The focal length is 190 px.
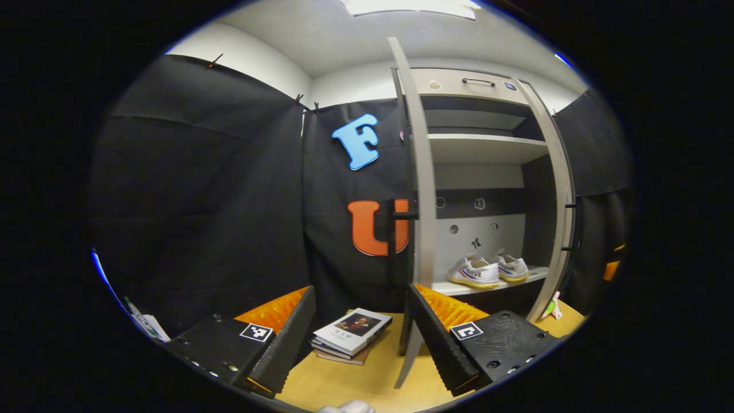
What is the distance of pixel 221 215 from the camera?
1.653 feet

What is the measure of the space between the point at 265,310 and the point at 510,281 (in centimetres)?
50.5

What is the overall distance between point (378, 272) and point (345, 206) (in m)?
0.396

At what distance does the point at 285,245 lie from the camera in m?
0.743

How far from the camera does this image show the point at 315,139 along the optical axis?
0.871 m

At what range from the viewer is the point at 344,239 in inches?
33.41

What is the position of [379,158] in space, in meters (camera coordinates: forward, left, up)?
(0.836, -0.065, 0.274)

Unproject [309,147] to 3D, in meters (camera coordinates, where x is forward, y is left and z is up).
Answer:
(0.865, 0.294, 0.362)

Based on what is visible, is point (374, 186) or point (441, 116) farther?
point (374, 186)

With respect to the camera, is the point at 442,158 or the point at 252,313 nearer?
the point at 252,313

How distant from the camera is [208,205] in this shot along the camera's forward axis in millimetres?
460

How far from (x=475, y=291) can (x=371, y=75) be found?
167.0cm

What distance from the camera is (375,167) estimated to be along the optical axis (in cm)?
84.2

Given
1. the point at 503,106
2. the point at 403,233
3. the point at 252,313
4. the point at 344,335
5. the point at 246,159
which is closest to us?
the point at 252,313

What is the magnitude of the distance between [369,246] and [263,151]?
2.218 feet

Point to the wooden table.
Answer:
(344, 378)

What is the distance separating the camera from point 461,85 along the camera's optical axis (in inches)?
13.33

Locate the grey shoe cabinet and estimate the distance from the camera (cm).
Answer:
(487,146), 40.5 cm

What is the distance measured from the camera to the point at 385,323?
1.759 feet
